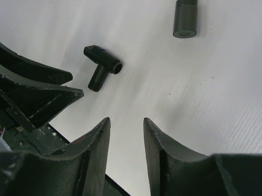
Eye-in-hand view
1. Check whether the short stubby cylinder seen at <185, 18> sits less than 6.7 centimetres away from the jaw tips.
no
